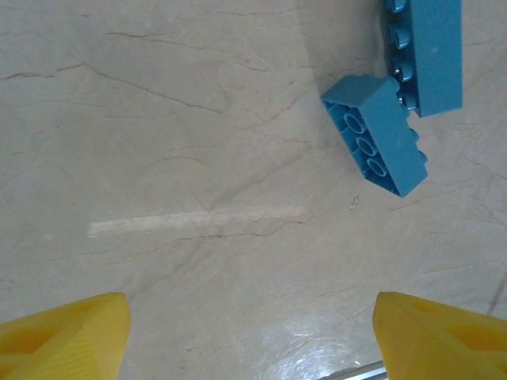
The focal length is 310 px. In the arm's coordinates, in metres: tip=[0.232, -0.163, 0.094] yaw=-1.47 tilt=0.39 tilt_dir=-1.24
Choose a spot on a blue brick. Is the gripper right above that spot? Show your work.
Blue brick: pixel (367, 112)
Spot straight below the gripper: (193, 208)
Gap right in the image ~ 0.074 m
Gap up in the image ~ 0.049 m
Image right, in the arm's axes = (cos(yaw), sin(yaw)) = (cos(-1.47), sin(-1.47)) = (0.101, -0.995)
Image up, in the arm's axes = (-sin(yaw), cos(yaw)) = (0.995, 0.101)
Move = gap right * image right + gap up * image up = 0.074 * (0.101, -0.995) + 0.049 * (0.995, 0.101) = (0.056, -0.069) m
Goal = tip + move = (0.232, -0.163) + (0.056, -0.069) = (0.288, -0.232) m
Length of the move = sqrt(0.056**2 + (-0.069)**2) = 0.089 m
Lined up (within 0.02 m)? 0.089 >= 0.02, so no
